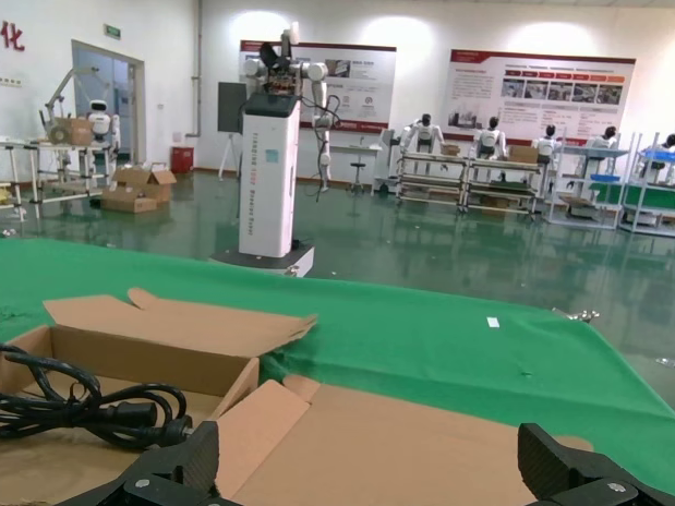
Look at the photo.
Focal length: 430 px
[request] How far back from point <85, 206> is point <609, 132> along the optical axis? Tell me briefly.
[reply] 1.2 meters more distance.
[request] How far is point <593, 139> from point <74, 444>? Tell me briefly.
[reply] Looks like 7.0 meters.
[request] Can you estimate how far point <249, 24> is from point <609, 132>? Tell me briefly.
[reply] The distance is about 5.5 meters.
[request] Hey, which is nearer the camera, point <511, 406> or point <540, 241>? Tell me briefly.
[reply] I'd say point <511, 406>.
